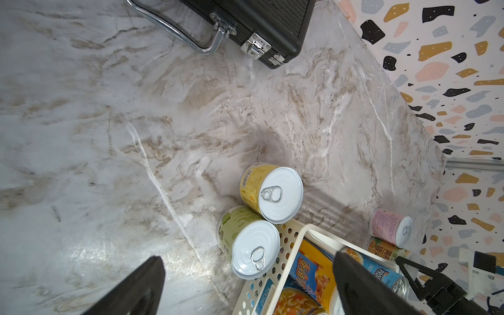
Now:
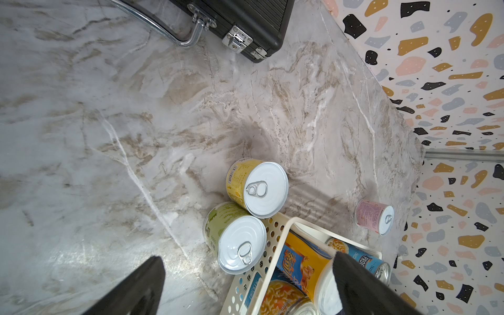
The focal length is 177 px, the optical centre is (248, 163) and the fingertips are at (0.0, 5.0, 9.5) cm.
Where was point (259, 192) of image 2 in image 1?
[273, 197]
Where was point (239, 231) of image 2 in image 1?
[253, 235]
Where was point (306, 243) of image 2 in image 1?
[321, 251]
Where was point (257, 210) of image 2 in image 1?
[271, 215]
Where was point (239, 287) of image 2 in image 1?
[250, 292]
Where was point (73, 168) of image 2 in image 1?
[98, 168]
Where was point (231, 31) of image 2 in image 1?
[250, 38]
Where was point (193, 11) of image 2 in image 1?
[215, 19]
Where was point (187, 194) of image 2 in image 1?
[202, 197]
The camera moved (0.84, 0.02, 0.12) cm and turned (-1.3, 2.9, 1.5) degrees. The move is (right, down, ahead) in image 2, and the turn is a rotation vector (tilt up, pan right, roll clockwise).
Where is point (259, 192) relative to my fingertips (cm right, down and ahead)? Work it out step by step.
Same point in image 1: (273, 197)
Lens distortion: small
With the camera's turn undone = (273, 197) rotated by (1.3, -2.9, -1.5) degrees = (265, 192)
Shift in x = 265 - 259 = 6 px, too small to triangulate
Depth ~ 24.0 cm
Right of the camera ~ 1.4 cm
Down from the camera ~ 3.7 cm
From the fingertips = (right, down, depth) - fingertips = (1.4, 3.7, 24.0) - (0.0, 5.0, 9.5) = (1.4, -1.3, 14.5) cm
Would the fingertips close on that exact spot? no
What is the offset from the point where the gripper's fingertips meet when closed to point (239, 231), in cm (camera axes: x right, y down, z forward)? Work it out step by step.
Same point in image 1: (253, 235)
Lens distortion: small
With the camera's turn undone = (253, 235) rotated by (1.3, -2.9, -1.5) degrees = (246, 230)
Shift in x = 246 - 239 = 7 px, too small to triangulate
Depth ~ 23.0 cm
Right of the camera ~ -1.2 cm
Down from the camera ~ 8.2 cm
From the fingertips = (right, down, depth) - fingertips = (-1.2, 8.2, 23.0) - (0.0, 5.0, 9.5) = (-1.2, 3.2, 13.5) cm
Would the fingertips close on that exact spot? no
